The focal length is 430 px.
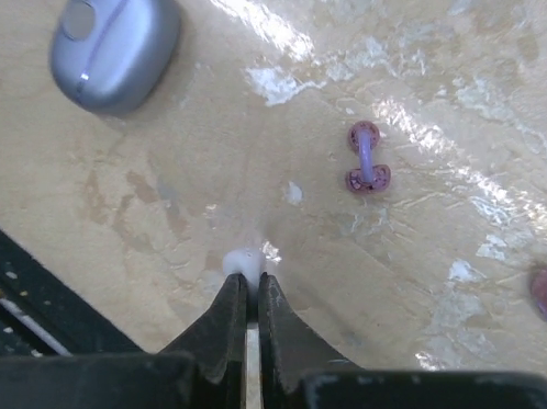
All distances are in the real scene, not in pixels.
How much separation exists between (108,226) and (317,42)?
0.130 m

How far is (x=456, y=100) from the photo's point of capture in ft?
0.581

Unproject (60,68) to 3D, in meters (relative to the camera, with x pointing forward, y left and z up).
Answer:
(0.180, 0.089, 0.057)

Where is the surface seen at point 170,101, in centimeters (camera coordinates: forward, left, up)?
(20.0, 4.7, 4.7)

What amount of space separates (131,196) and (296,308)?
9.5 cm

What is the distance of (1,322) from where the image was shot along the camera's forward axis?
22.1 centimetres

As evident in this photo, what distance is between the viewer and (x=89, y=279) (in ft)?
0.699

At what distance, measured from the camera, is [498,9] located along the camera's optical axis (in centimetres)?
17.3

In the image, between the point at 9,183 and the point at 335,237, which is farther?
the point at 9,183

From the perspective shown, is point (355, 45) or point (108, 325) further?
point (108, 325)

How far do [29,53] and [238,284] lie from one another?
0.171 metres

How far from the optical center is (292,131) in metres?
0.190

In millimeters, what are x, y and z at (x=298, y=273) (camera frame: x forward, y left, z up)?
(193, -11, -31)

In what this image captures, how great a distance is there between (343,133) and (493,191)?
0.212 ft

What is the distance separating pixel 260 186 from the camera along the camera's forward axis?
0.637ft

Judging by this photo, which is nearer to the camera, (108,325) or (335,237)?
(335,237)

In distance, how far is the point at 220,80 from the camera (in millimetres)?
195

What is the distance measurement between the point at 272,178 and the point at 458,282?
3.54 inches

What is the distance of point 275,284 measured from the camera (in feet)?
0.428

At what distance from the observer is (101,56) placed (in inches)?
6.94

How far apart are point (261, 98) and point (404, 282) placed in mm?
101
